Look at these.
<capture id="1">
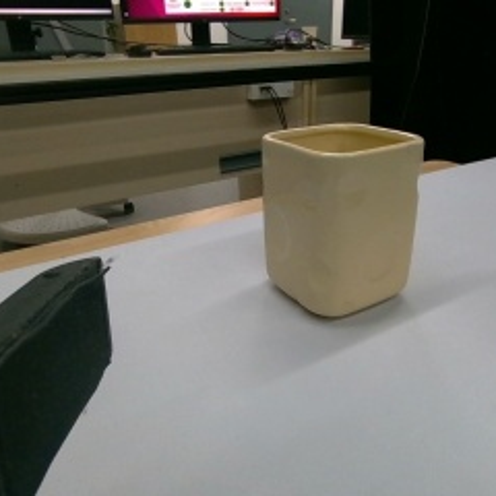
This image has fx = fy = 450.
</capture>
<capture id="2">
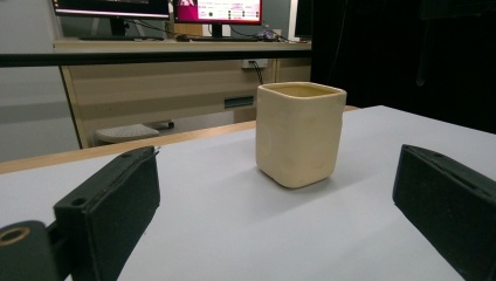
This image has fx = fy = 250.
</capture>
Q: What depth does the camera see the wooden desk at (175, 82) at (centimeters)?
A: about 139.8 cm
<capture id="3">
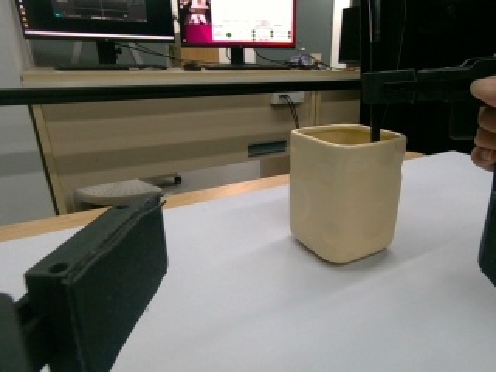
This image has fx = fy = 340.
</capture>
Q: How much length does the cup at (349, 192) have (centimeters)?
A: about 13.6 cm
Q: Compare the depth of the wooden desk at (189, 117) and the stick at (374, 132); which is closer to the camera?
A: the stick
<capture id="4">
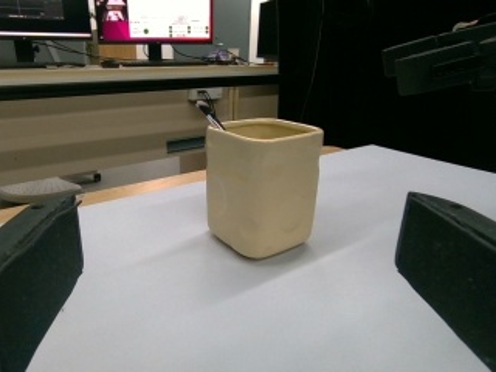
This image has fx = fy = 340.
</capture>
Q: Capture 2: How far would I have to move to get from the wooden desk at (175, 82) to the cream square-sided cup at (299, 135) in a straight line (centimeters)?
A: about 126.2 cm
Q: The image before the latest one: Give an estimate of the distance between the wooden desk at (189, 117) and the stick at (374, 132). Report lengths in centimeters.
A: about 124.0 cm
